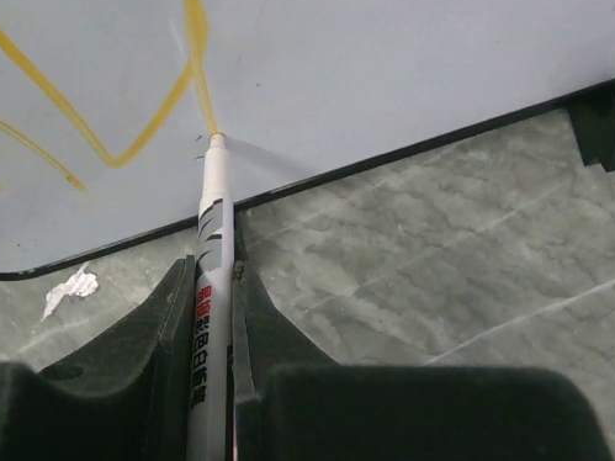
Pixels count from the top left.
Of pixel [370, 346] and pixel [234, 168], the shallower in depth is pixel [234, 168].
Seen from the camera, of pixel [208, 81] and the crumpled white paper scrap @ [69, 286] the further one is the crumpled white paper scrap @ [69, 286].
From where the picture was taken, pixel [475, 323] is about 9.1 in away.
